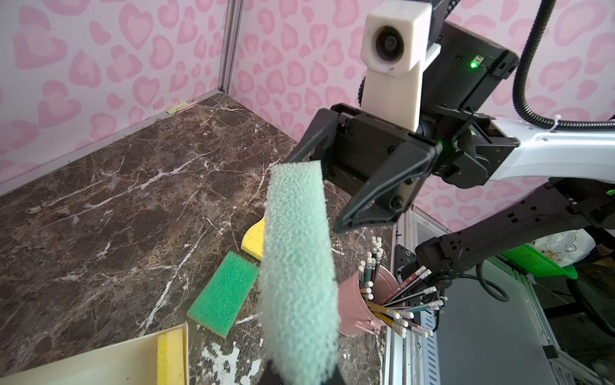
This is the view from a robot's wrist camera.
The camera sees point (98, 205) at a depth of 15 inches.
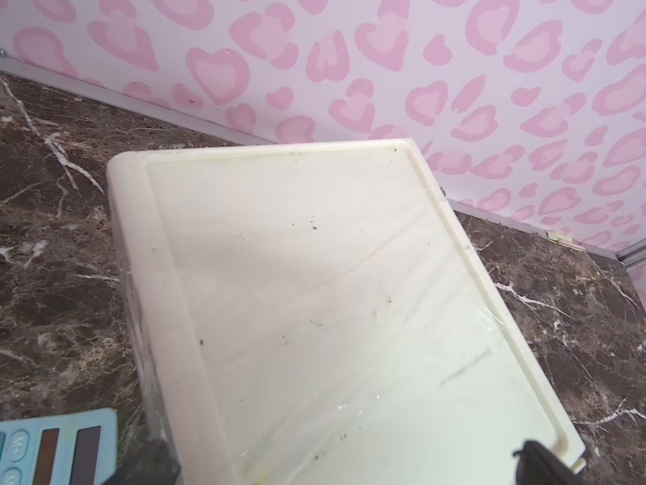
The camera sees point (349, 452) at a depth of 6 inches.
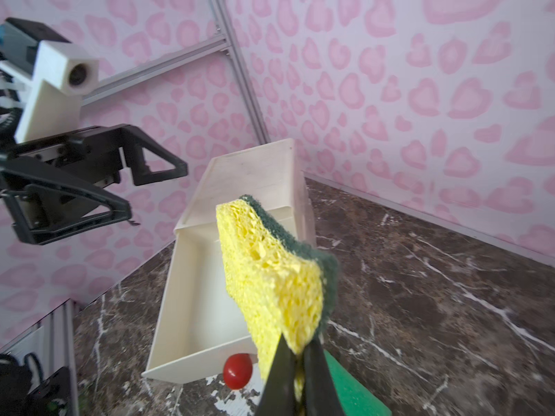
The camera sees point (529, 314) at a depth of 13 inches.
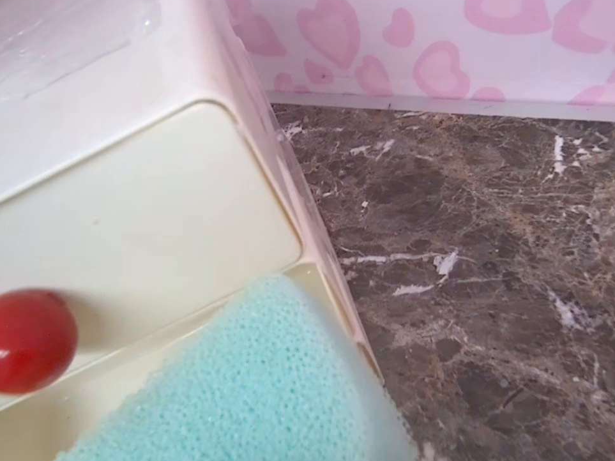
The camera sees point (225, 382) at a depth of 4 inches.
